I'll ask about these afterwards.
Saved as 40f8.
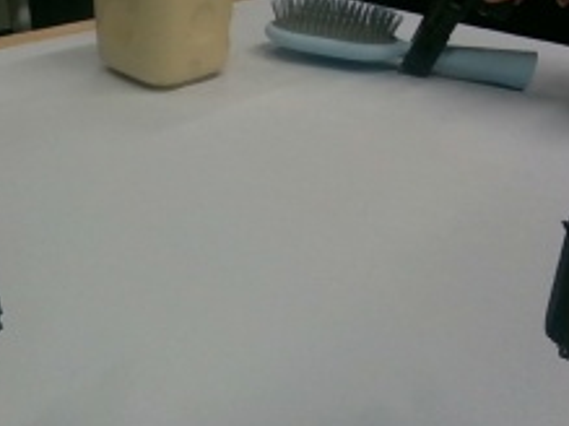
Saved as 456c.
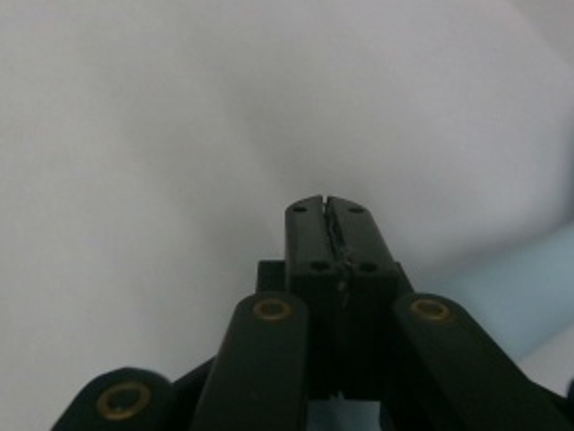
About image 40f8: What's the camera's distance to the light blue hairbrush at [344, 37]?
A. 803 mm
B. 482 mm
B.
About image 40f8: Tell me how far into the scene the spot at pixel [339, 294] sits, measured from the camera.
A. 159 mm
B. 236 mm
B.
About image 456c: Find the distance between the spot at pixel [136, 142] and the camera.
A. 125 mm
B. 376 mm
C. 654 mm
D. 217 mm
A.
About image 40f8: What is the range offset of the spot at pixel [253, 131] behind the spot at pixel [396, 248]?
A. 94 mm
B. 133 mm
A.
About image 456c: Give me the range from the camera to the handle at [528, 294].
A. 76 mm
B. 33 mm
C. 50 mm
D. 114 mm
D.
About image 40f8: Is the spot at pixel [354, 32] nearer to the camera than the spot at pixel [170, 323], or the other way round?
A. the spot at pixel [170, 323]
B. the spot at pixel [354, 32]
A.
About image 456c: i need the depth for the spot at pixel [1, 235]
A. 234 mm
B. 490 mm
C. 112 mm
C.
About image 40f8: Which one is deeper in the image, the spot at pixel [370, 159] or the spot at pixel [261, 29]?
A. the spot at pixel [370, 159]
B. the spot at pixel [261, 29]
B.
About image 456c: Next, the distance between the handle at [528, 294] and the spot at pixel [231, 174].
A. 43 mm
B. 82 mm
B.
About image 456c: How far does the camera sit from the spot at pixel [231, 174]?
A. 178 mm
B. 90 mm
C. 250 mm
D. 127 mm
D.
